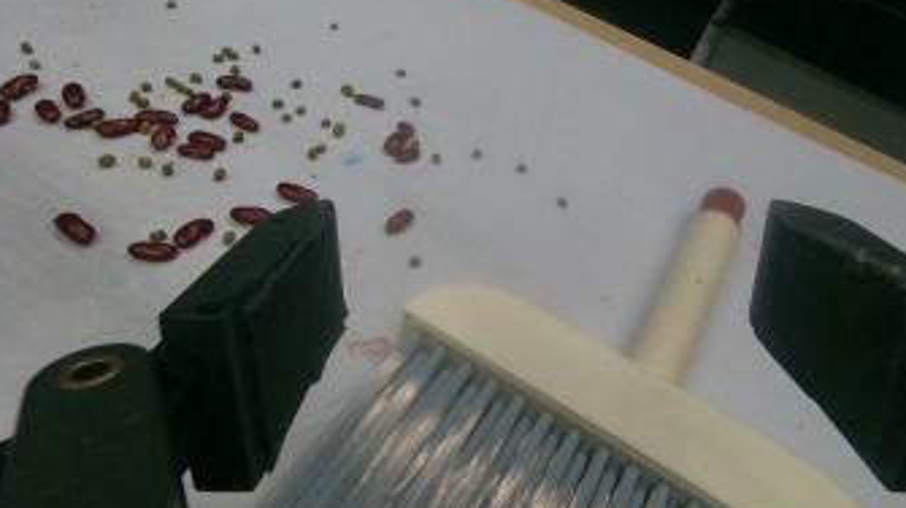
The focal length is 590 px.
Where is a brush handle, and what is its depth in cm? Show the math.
Pixel: (672, 328)
Endpoints: (668, 272), (715, 292)
Apparent size = √((715 − 668)² + (292 − 272)²) = 51 px
True size ≈ 2.2 cm
Distance = focal length × true size ÷ apparent size = 590 × 2.2 ÷ 51 = 25.5 cm
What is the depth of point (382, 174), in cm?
27.2
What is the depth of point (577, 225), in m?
0.281
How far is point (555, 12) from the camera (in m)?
0.545
